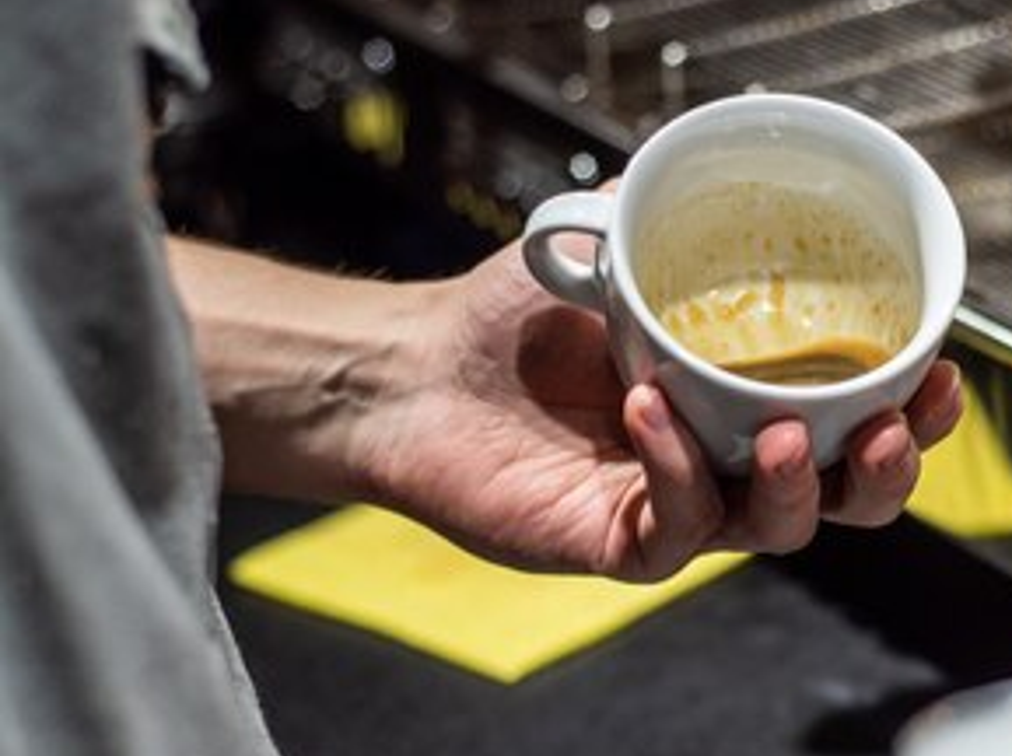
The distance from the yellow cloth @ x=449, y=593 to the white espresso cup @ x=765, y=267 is 27.6 cm.
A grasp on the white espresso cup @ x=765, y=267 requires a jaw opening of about 9.3 cm.
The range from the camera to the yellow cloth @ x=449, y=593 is 127.0 cm.
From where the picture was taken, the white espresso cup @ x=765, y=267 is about 102.5 cm away.
